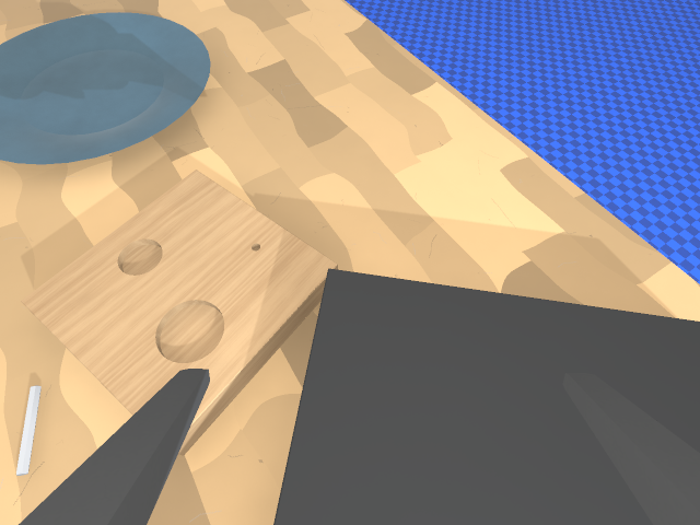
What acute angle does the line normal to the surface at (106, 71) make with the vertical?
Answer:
0 deg
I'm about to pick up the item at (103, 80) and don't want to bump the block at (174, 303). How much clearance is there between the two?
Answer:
6 cm
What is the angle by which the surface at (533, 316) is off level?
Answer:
0 deg
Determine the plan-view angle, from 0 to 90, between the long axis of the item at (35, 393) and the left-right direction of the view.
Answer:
76 deg
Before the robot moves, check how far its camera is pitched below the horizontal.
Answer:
59 deg
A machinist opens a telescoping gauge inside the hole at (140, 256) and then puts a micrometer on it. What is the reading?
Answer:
3 cm
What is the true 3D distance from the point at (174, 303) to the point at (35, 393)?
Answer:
9 cm
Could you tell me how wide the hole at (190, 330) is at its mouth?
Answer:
4 cm
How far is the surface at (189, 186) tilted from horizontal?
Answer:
0 deg
